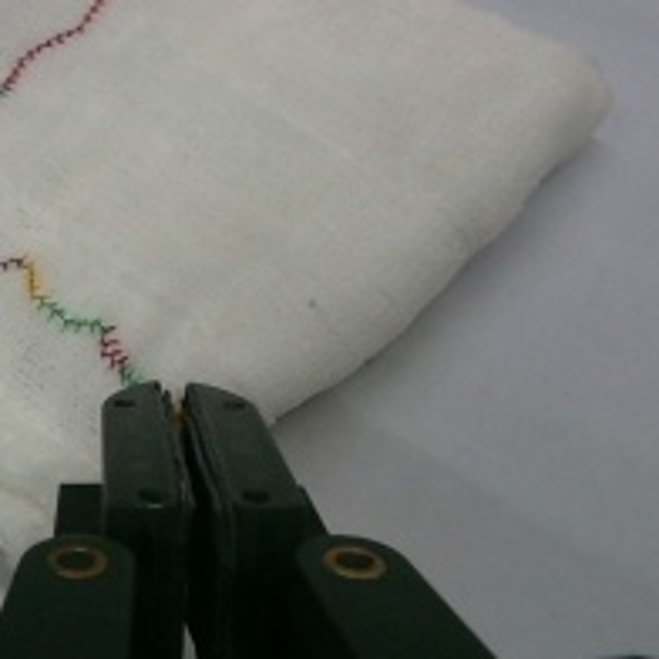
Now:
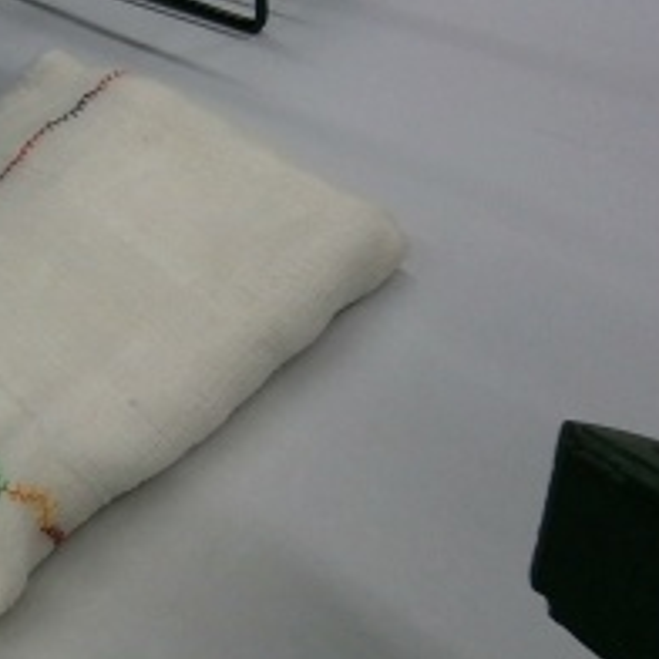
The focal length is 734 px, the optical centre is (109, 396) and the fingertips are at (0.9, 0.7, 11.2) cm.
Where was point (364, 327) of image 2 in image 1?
[556, 207]
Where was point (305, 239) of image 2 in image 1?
[499, 96]
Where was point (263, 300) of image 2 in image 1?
[458, 179]
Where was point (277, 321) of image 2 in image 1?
[475, 204]
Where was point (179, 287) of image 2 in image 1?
[346, 166]
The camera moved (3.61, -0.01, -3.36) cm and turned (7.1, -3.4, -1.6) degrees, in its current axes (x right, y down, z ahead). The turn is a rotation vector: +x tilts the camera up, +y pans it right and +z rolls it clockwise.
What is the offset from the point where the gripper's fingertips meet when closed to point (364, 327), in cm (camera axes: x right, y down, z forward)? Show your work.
Match in image 1: (556, 207)
Lens distortion: small
Without the rotation = (556, 207) rotated by (-7.1, 3.4, 1.6) degrees = (611, 309)
Parallax in x = 611 - 364 = 247 px
Pixels from centre = 611 - 109 = 502 px
Depth = (focal length * move right - pixels from centre * move ahead) / parallax = (734 * 3.61 - 502 * (-3.36)) / 247 = (2649.74 - (-1686.72)) / 247 = 4336.46 / 247 = 17.6 cm
Right of the camera = (x - centre x) * depth / focal length = (364 - 109) * 17.6 / 734 = 6.1 cm
Down from the camera = (y - centre y) * depth / focal length = (327 - 396) * 17.6 / 734 = -1.7 cm
From the fingertips = (right, down, depth) - fingertips = (6.1, -1.7, 17.6) - (0.9, 0.7, 11.2) = (5.2, -2.4, 6.4) cm
Between the fingers? no
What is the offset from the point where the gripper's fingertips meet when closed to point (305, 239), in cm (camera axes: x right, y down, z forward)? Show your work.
Match in image 1: (499, 96)
Lens distortion: small
Without the rotation = (499, 96) rotated by (-7.1, 3.4, 1.6) degrees = (546, 201)
Parallax in x = 546 - 305 = 241 px
Pixels from centre = 546 - 109 = 437 px
Depth = (focal length * move right - pixels from centre * move ahead) / parallax = (734 * 3.61 - 437 * (-3.36)) / 241 = (2649.74 - (-1468.32)) / 241 = 4118.06 / 241 = 17.1 cm
Right of the camera = (x - centre x) * depth / focal length = (305 - 109) * 17.1 / 734 = 4.6 cm
Down from the camera = (y - centre y) * depth / focal length = (239 - 396) * 17.1 / 734 = -3.7 cm
From the fingertips = (right, down, depth) - fingertips = (4.6, -3.7, 17.1) - (0.9, 0.7, 11.2) = (3.7, -4.4, 5.9) cm
Between the fingers? no
